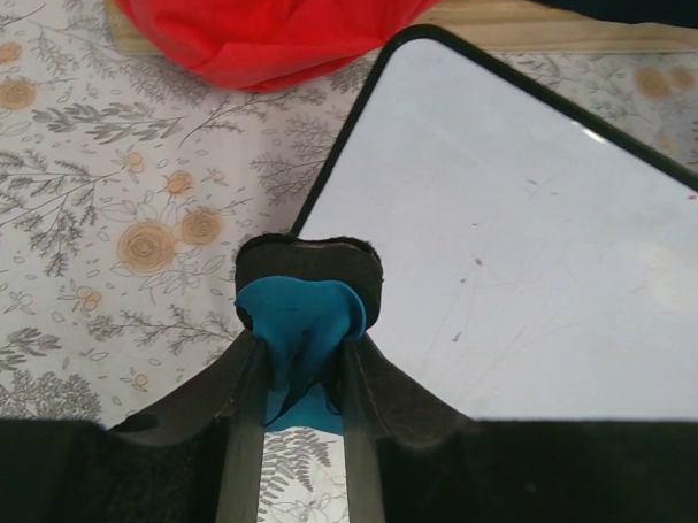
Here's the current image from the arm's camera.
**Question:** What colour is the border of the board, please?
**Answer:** The border of the board is black.

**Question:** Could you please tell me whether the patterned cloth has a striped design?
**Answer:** No, its design is floral.

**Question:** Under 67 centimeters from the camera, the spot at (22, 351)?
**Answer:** yes

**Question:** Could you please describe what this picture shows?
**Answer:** A gripper is holding a dark object with a blue part above a surface with a patterned covering, next to a dark-edged white board, with some red fabric and a strip of wood near the top.

